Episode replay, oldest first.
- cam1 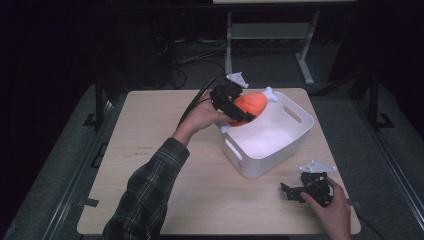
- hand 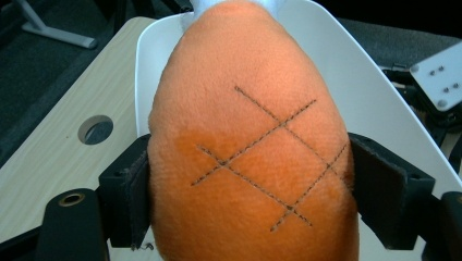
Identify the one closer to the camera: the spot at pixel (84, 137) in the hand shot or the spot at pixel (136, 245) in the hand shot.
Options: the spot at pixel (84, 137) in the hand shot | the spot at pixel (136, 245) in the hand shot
the spot at pixel (136, 245) in the hand shot
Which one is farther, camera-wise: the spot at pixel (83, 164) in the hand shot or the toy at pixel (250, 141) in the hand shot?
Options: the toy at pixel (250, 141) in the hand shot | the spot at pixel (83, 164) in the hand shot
the spot at pixel (83, 164) in the hand shot
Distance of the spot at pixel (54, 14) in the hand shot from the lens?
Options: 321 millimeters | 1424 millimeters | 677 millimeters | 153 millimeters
1424 millimeters
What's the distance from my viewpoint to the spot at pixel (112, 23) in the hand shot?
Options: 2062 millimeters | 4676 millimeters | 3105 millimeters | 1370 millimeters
1370 millimeters
